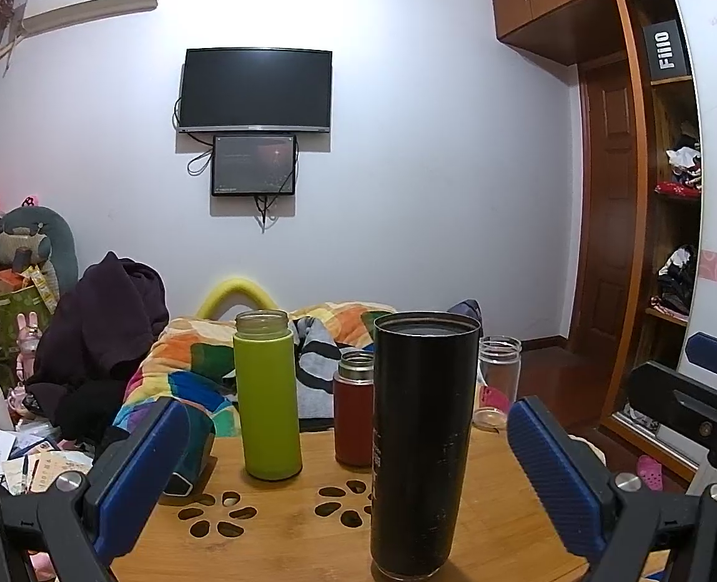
> For the green bottle located at (266, 395) and the tall black cup located at (420, 442), whose distance to the camera is larger? Return JSON.
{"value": "green bottle"}
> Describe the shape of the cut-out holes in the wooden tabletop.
They are petal-shaped holes grouped like flowers or paw prints.
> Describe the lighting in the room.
Indoor, fairly even light
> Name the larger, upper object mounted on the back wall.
A flat-screen TV
